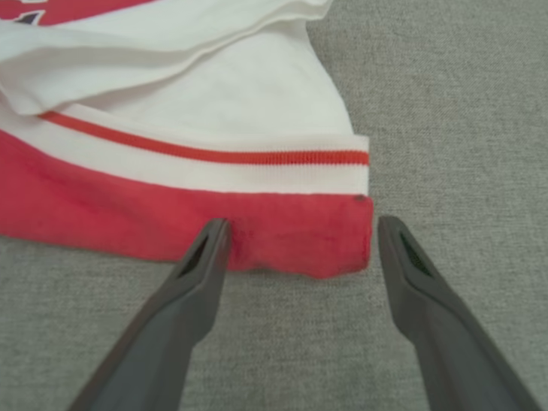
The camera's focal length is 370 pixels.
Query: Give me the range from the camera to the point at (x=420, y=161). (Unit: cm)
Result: 14.2 cm
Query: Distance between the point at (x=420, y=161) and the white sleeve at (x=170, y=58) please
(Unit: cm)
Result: 9.8 cm
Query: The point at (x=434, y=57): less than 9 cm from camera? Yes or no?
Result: no
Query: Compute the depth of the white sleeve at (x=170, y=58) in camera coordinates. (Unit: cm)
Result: 11.9 cm
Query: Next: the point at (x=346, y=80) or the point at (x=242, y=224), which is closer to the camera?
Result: the point at (x=242, y=224)
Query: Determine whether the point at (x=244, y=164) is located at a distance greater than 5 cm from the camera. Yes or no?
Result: yes
